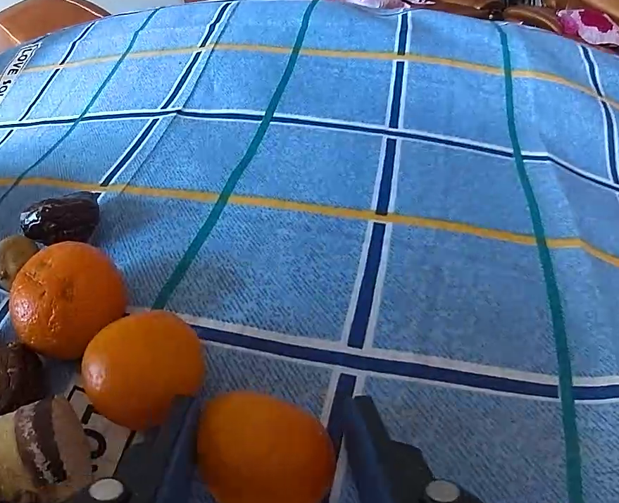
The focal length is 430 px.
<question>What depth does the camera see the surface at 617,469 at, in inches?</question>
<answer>It's 4.0 in away.</answer>
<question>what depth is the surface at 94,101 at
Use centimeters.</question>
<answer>Somewhere near 30.3 cm.</answer>
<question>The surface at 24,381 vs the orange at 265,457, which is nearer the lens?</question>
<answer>It's the orange at 265,457.</answer>
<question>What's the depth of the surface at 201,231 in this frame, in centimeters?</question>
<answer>Roughly 19.7 cm from the viewpoint.</answer>
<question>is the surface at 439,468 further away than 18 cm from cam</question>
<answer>No.</answer>
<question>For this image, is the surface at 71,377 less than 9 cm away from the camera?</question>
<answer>No.</answer>
